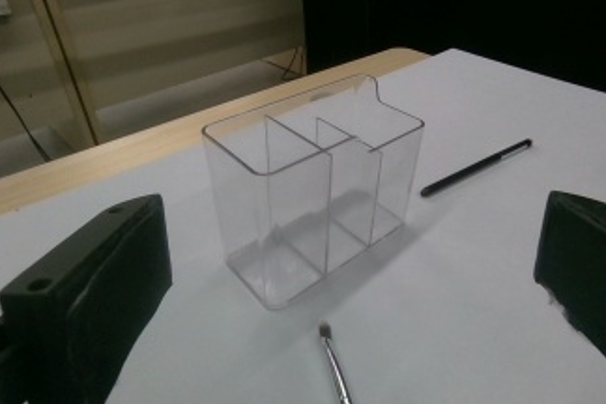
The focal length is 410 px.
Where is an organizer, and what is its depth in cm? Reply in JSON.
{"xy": [311, 210], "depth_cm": 21.7}
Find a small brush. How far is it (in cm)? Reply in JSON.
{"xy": [324, 328], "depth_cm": 23.2}
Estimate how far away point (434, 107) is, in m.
0.468
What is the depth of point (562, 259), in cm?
8.3
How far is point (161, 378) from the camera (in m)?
0.210
